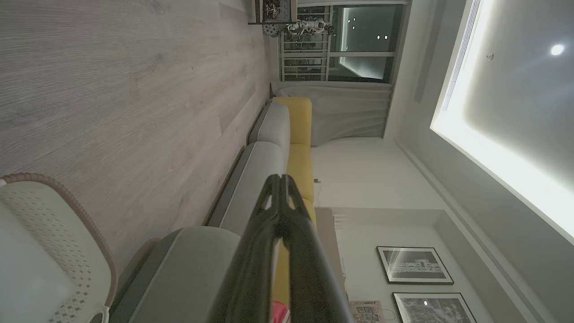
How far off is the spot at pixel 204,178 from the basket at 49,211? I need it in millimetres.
845 mm
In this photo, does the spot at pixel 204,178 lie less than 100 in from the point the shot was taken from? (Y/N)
Y
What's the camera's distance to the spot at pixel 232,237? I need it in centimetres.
72.4 cm
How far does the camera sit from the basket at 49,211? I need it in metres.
0.322 m
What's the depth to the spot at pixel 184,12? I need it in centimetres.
92.1 cm
